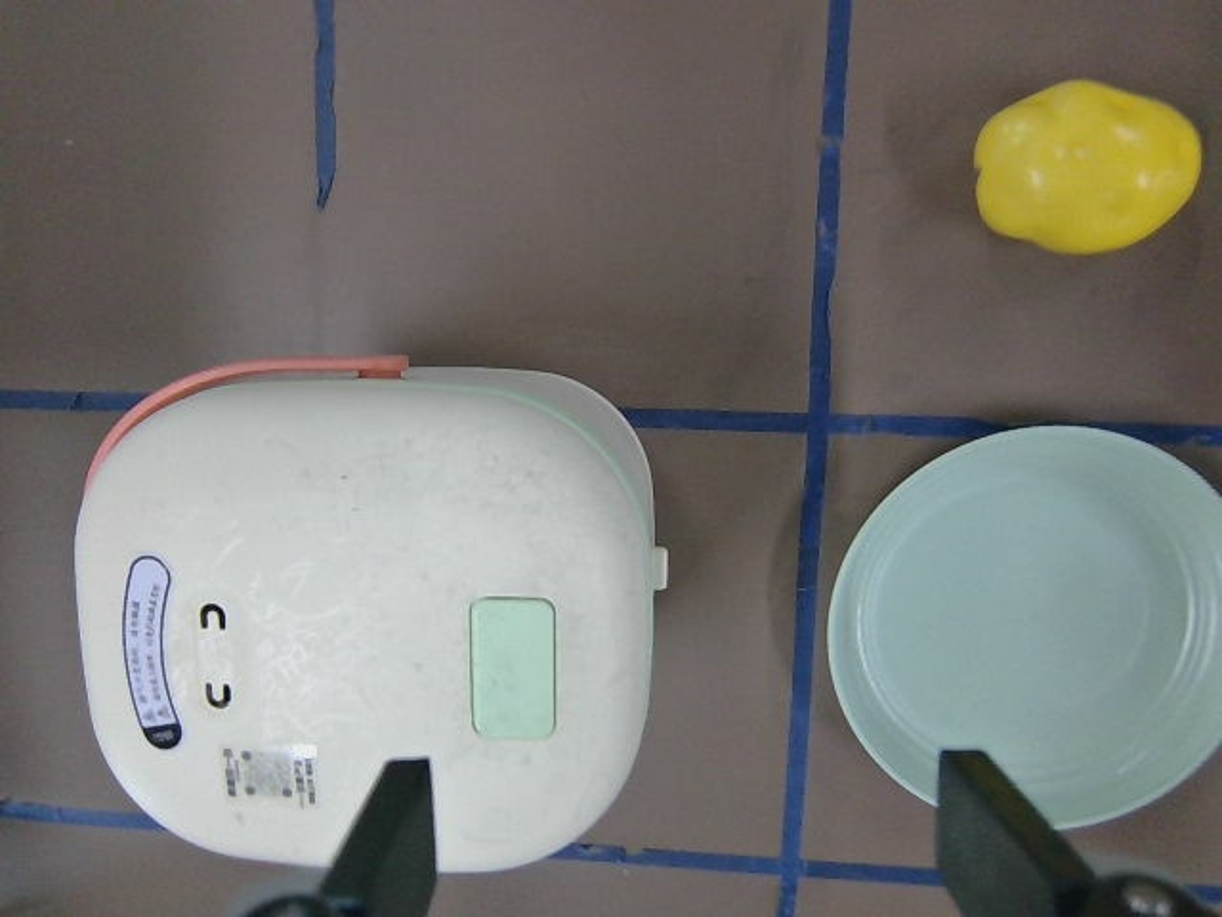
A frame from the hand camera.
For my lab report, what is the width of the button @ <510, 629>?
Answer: 1.0 in, roughly.
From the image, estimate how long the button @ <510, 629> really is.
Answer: 1.8 in.
